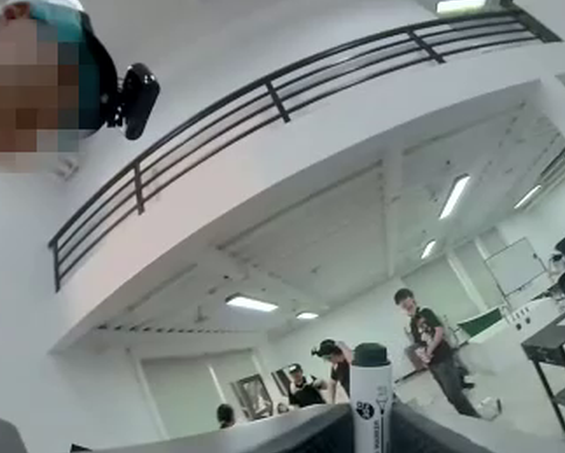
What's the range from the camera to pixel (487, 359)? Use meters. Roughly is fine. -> 2.84m.
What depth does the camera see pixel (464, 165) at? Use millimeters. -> 3122mm.
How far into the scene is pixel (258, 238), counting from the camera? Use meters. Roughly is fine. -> 3.00m.
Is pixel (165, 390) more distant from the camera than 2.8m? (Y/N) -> Y.
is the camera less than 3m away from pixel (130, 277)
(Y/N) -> Y.
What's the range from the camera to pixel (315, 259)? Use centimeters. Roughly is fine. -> 417cm.
